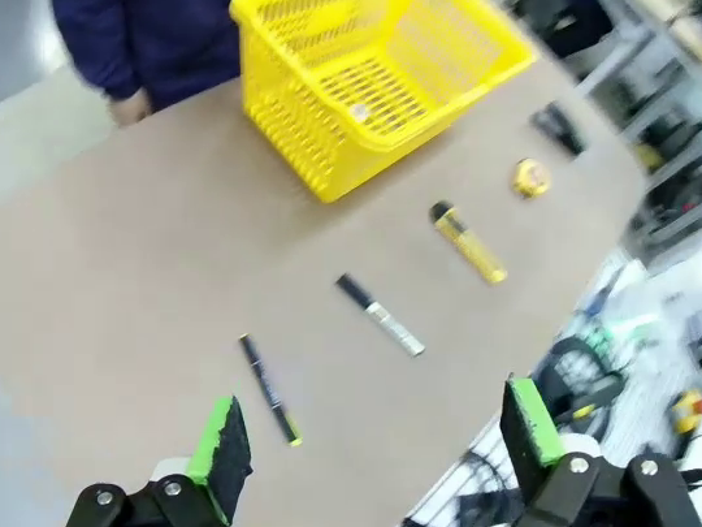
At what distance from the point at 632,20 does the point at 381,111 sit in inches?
92.79

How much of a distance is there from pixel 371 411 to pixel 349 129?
0.317 meters

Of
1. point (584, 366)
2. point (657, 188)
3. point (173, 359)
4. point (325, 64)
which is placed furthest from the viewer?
point (657, 188)

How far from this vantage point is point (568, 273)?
724 millimetres

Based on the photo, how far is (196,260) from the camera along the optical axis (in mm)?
525

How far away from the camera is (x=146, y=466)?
42.2 centimetres

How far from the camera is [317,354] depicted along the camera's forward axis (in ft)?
1.754

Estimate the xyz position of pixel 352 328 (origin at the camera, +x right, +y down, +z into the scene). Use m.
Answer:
(0.002, 0.078, 0.562)

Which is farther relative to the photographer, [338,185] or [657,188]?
[657,188]

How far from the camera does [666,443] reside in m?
0.878

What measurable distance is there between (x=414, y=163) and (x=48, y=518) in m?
1.306

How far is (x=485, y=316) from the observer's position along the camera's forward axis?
63.5 centimetres

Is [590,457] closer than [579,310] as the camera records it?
Yes

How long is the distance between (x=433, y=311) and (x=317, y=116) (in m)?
0.292

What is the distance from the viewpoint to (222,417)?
0.414 feet

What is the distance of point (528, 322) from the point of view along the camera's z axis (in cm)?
65.9

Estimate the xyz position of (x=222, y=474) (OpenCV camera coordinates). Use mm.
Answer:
(-34, 56, 114)

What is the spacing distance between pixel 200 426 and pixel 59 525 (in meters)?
1.005

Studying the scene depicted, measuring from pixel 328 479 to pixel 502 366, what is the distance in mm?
287

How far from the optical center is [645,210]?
7.052ft

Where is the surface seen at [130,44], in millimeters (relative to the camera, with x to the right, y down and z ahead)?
(-353, -352, 642)

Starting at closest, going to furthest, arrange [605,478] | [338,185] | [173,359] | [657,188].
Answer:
[605,478] < [173,359] < [338,185] < [657,188]

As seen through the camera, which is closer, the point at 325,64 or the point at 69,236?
the point at 69,236
